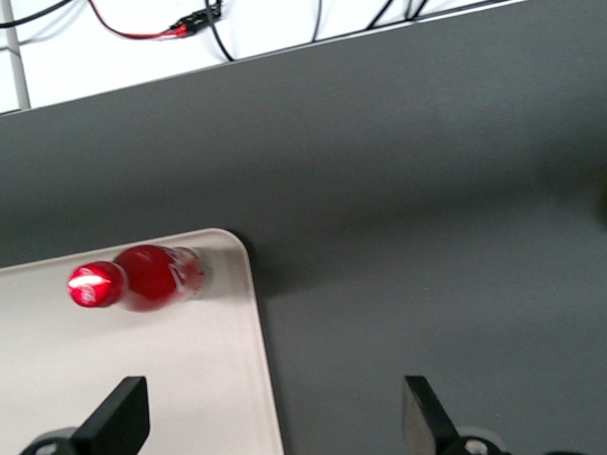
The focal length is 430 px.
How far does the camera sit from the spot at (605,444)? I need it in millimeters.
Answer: 409 millimeters
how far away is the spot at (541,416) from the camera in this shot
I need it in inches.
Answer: 16.2 inches
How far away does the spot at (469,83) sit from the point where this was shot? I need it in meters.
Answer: 0.438 meters
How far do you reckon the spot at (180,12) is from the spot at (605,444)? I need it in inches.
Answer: 23.8 inches
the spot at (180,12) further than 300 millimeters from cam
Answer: yes
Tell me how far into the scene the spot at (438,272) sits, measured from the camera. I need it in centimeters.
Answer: 42.5 centimeters
